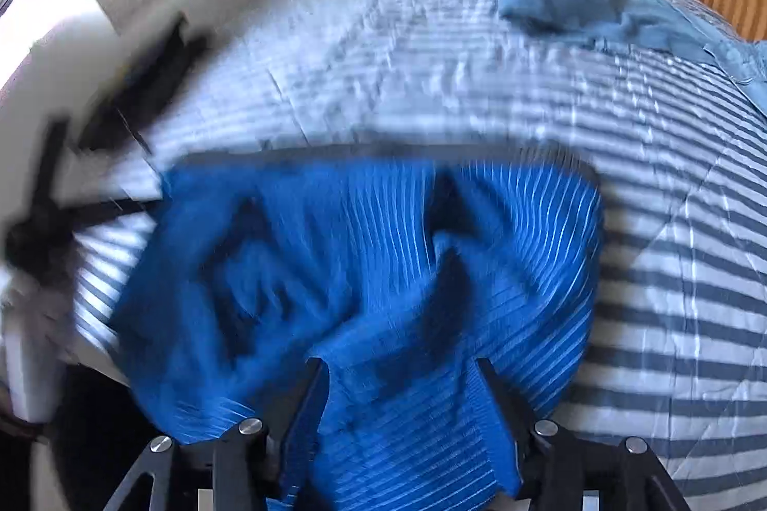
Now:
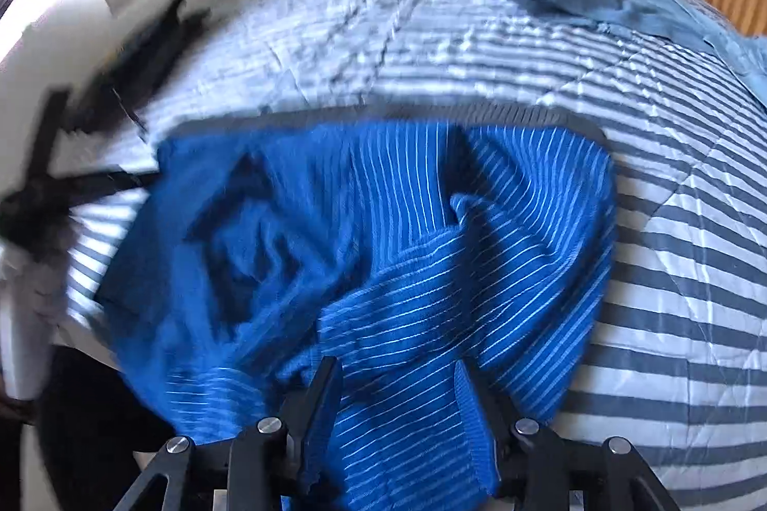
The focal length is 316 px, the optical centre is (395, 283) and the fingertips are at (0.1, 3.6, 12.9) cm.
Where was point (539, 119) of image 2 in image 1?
[528, 157]
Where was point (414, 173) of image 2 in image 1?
[402, 216]
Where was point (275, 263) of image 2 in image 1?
[274, 305]
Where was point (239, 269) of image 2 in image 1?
[241, 306]
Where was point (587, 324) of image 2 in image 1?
[567, 362]
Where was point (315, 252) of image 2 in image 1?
[310, 294]
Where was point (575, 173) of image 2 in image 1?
[561, 211]
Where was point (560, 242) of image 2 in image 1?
[544, 282]
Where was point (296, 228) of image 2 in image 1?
[293, 271]
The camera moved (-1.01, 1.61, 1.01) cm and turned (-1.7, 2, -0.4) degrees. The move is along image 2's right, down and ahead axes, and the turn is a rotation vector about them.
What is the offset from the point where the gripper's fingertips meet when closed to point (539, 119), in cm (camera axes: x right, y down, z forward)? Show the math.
Same point in image 1: (528, 157)
Lens distortion: too large to triangulate
Depth ≈ 15.5 cm
Right of the camera ≈ 8.6 cm
Down from the camera ≈ -9.8 cm
From the fingertips = (right, down, depth) − fingertips = (8.6, -9.8, 15.5) − (0.1, 3.6, 12.9) = (8.5, -13.4, 2.6) cm
Would closing now pinch that exact spot? no
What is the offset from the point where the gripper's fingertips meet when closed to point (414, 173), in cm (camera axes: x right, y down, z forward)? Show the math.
Same point in image 1: (402, 216)
Lens distortion: too large to triangulate
Depth ≈ 13.3 cm
Right of the camera ≈ 0.8 cm
Down from the camera ≈ -4.9 cm
From the fingertips = (right, down, depth) − fingertips = (0.8, -4.9, 13.3) − (0.1, 3.6, 12.9) = (0.7, -8.5, 0.4) cm
Would closing now pinch that exact spot? no
